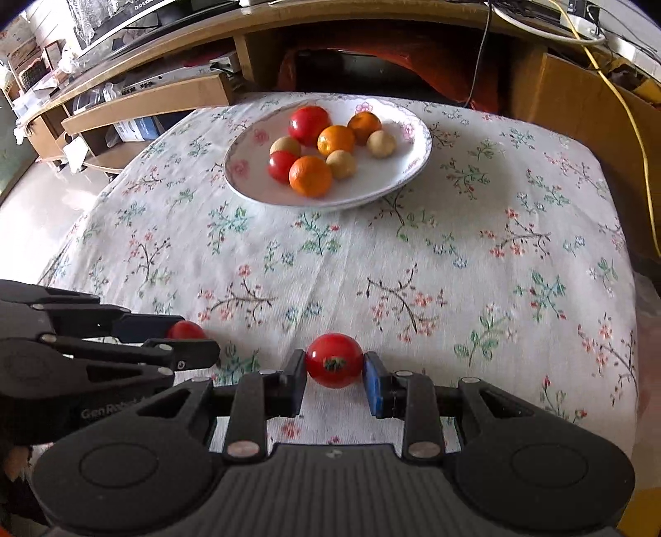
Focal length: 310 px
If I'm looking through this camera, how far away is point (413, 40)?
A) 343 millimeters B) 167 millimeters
A)

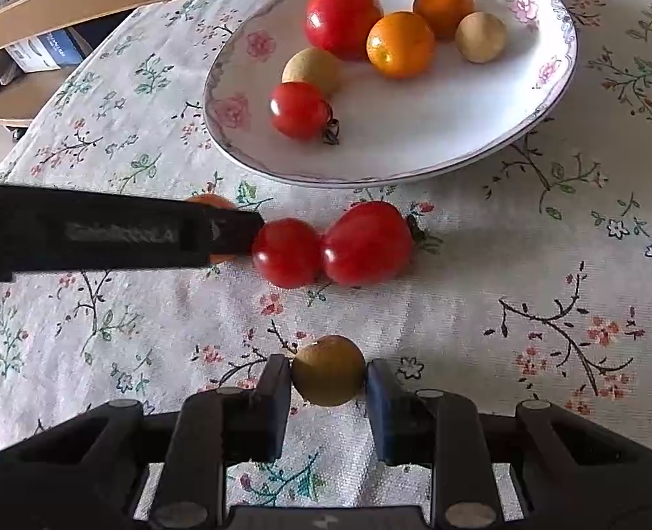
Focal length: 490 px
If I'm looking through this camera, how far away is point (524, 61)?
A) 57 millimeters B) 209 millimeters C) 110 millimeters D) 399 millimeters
B)

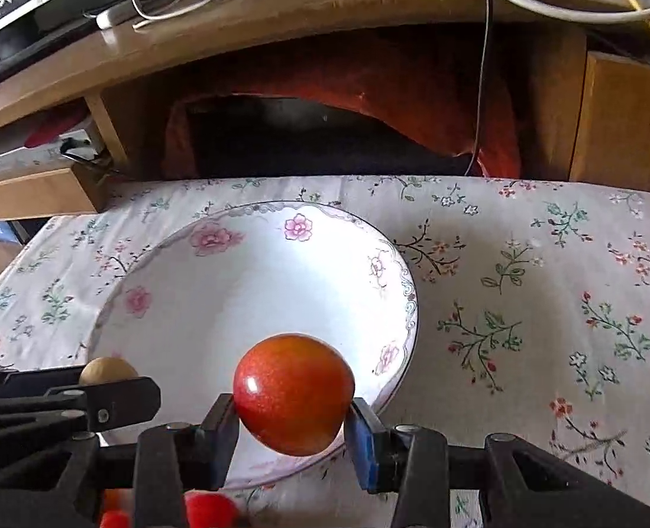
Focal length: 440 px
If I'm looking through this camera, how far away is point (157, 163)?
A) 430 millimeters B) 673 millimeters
A)

